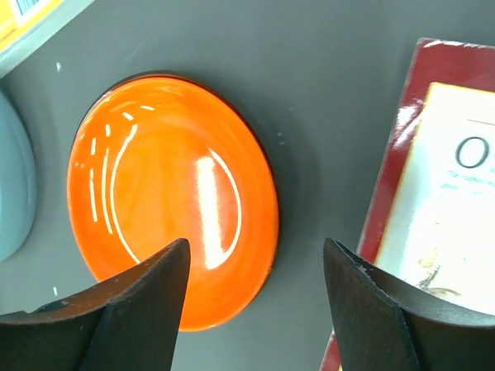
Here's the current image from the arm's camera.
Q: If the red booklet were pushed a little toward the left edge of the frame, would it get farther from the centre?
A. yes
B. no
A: B.
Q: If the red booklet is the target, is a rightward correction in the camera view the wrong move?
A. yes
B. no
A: B.
